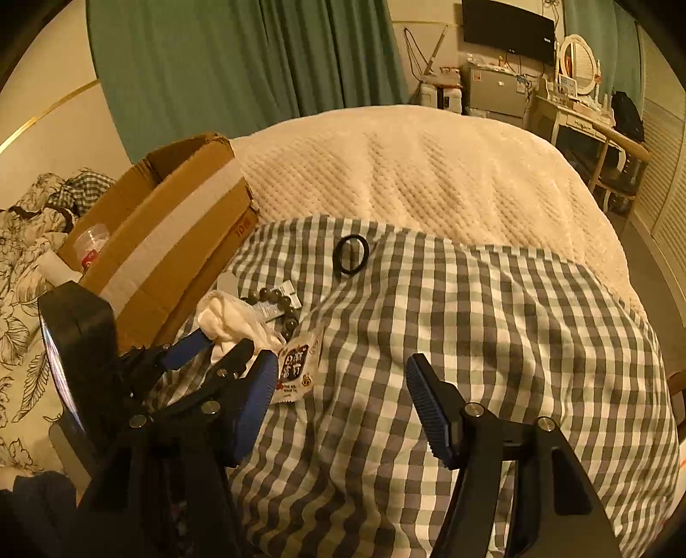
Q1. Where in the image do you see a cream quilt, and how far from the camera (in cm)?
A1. (407,164), 32.9 cm

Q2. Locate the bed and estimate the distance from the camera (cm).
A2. (429,172), 32.1 cm

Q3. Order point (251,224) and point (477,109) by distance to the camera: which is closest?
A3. Point (251,224).

